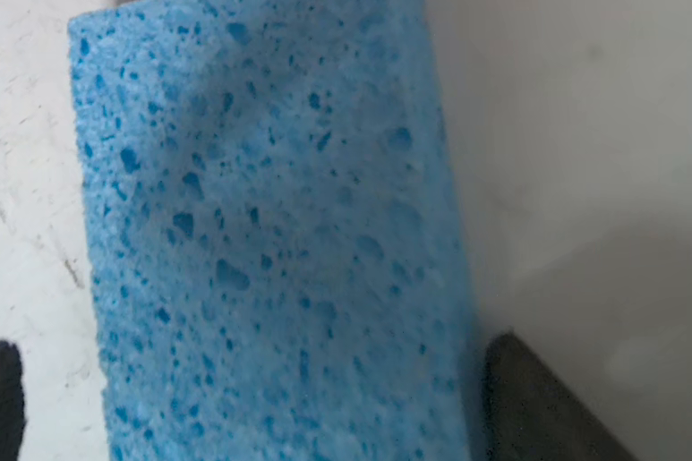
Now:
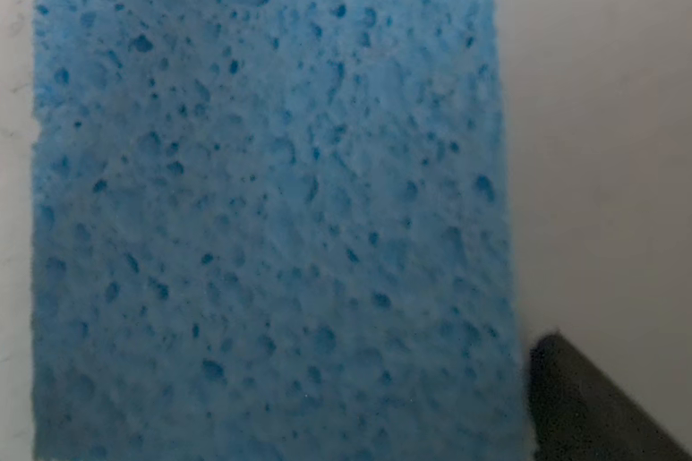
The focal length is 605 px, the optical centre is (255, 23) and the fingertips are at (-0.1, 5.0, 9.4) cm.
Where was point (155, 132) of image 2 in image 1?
[180, 394]
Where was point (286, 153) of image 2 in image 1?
[278, 431]
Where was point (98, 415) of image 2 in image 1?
out of view
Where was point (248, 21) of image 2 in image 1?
[235, 304]
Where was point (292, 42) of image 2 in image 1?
[270, 328]
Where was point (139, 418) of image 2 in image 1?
out of view
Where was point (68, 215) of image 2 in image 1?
[130, 455]
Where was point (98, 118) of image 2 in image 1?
[141, 376]
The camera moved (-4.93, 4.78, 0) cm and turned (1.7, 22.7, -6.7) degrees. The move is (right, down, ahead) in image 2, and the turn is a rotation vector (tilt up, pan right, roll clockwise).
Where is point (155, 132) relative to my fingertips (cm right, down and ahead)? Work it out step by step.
Match in image 1: (180, 394)
Lens distortion: small
Corrected for the turn = (180, 394) rotated by (-1.7, -22.7, 6.7) degrees = (-151, 454)
Parallax in y = 454 - 132 = 322 px
Pixels from centre = 454 - 23 = 431 px
Depth = (focal length · move down - pixels from centre · move ahead) / parallax = (605 · 4.78 - 431 · 0) / 322 = (2891.9 - 0) / 322 = 2891.9 / 322 = 9.0 cm
Right of the camera = (x - centre x) · depth / focal length = (155 - 255) · 9.0 / 605 = -1.5 cm
Down from the camera = (y - centre y) · depth / focal length = (132 - 23) · 9.0 / 605 = 1.6 cm
From the fingertips = (right, down, depth) - fingertips = (-1.5, 1.6, 9.0) - (-0.1, 5.0, 9.4) = (-1.4, -3.4, -0.4) cm
Would the fingertips close on that exact spot? no
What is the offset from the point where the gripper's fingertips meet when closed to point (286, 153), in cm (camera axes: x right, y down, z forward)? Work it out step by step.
Match in image 1: (278, 431)
Lens distortion: small
Corrected for the turn = (278, 431) rotated by (-1.7, -22.7, 6.7) degrees = (-30, 479)
Parallax in y = 479 - 153 = 326 px
Pixels from centre = 479 - 23 = 456 px
Depth = (focal length · move down - pixels from centre · move ahead) / parallax = (605 · 4.78 - 456 · 0) / 326 = (2891.9 - 0) / 326 = 2891.9 / 326 = 8.9 cm
Right of the camera = (x - centre x) · depth / focal length = (286 - 255) · 8.9 / 605 = 0.5 cm
Down from the camera = (y - centre y) · depth / focal length = (153 - 23) · 8.9 / 605 = 1.9 cm
From the fingertips = (right, down, depth) - fingertips = (0.5, 1.9, 8.9) - (-0.1, 5.0, 9.4) = (0.6, -3.1, -0.5) cm
Would the fingertips close on that exact spot? no
